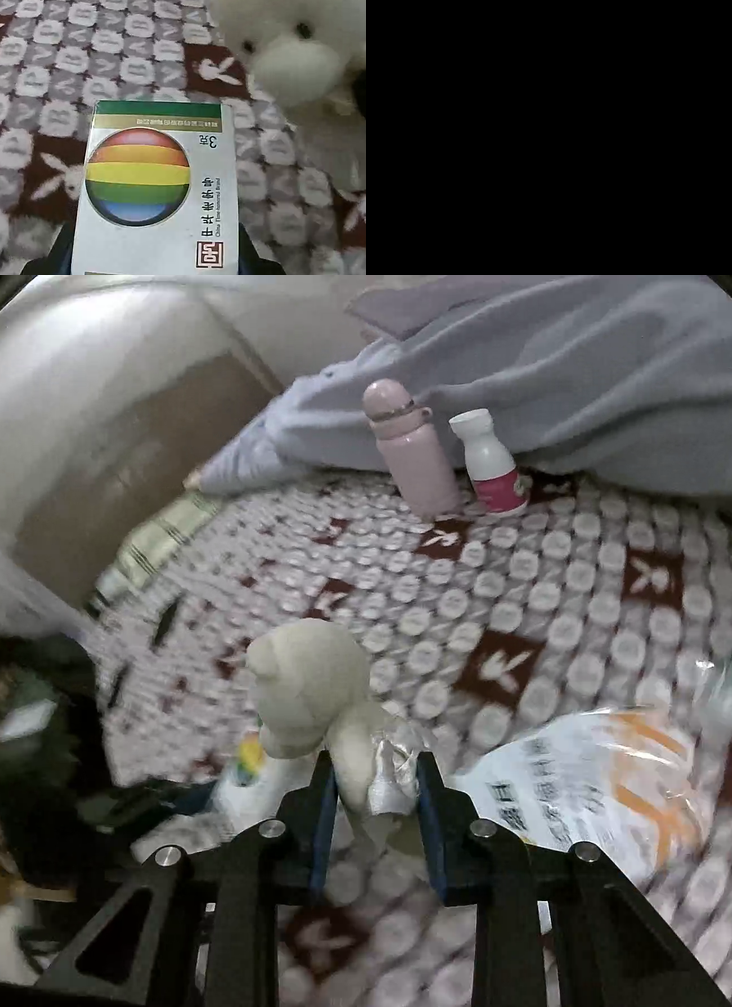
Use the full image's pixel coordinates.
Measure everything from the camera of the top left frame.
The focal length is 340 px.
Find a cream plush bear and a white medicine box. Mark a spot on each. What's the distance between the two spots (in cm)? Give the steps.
Cream plush bear: pixel (306, 28), depth ≈ 8.6 cm
White medicine box: pixel (152, 260), depth ≈ 9.5 cm
Difference in the image plane ≈ 8.0 cm
Depth difference = 9.5 − 8.6 = 0.9 cm
Total distance = √(difference in the image plane² + depth difference²) = √(8.0² + 0.9²) = 8.1 cm
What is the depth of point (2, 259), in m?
0.161
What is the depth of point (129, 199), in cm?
10.2
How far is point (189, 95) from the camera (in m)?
0.242
